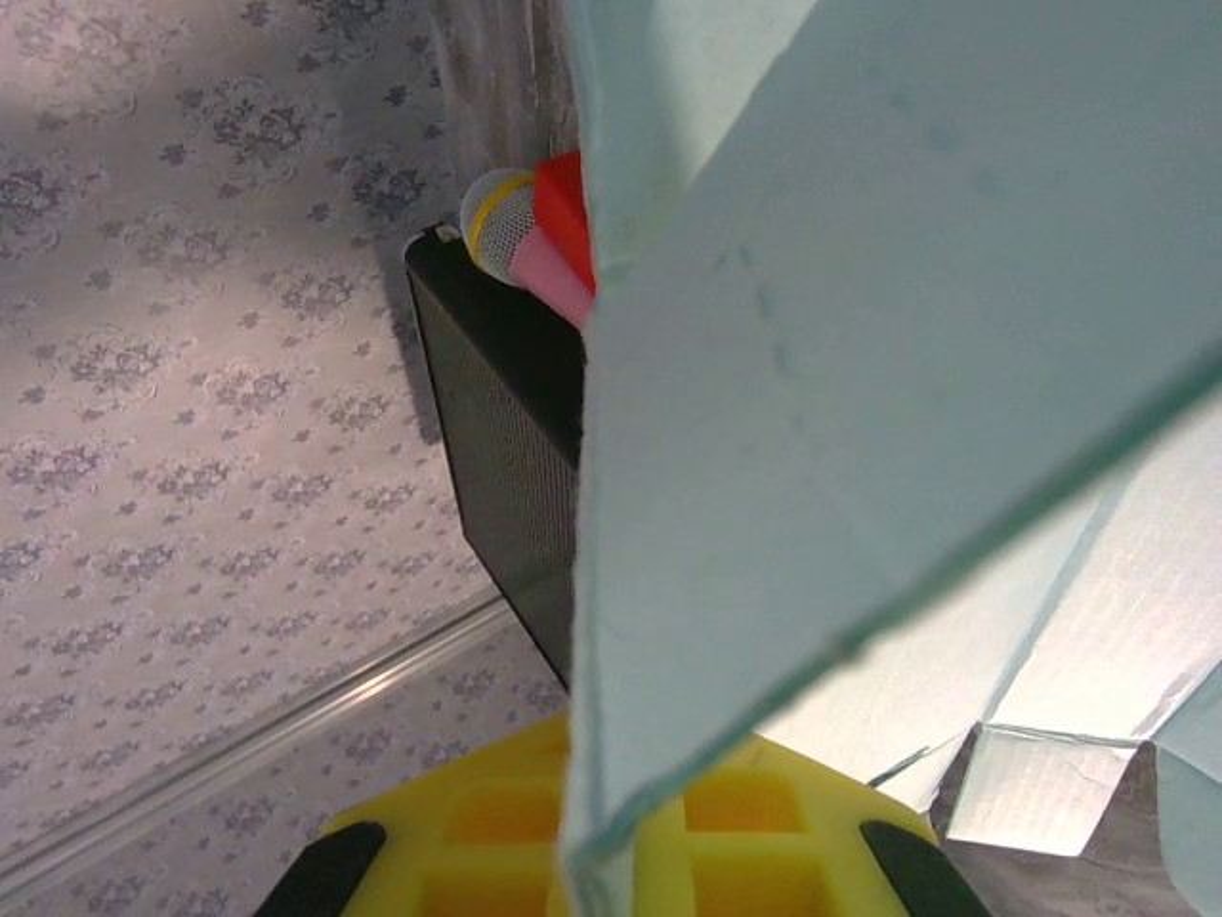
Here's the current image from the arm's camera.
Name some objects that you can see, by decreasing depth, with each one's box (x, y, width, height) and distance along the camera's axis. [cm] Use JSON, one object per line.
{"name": "black speaker", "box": [405, 227, 179, 457], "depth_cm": 34.0}
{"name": "pink microphone", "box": [460, 170, 134, 161], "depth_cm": 33.1}
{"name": "red object", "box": [533, 151, 63, 141], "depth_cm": 30.0}

